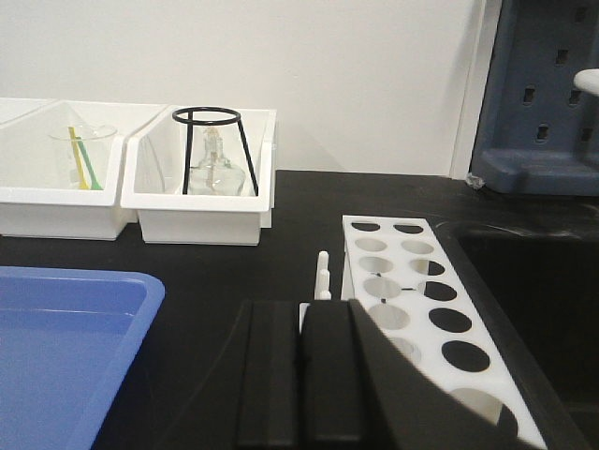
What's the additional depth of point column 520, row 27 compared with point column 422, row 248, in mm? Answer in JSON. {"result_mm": 320}
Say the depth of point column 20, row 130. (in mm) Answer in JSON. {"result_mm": 552}
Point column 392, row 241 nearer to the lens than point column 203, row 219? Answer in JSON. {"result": true}
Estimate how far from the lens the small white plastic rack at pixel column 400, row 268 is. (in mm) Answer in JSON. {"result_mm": 309}
